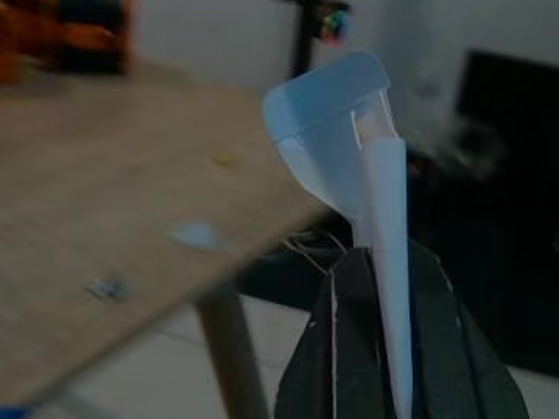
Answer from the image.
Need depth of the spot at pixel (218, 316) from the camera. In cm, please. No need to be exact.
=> It's roughly 64 cm from the lens.
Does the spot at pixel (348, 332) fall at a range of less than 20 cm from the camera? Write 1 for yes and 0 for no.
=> 1
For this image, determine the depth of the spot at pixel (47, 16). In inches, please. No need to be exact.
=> Looks like 26 in.
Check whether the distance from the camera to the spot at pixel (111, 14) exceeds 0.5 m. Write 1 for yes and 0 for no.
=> 1
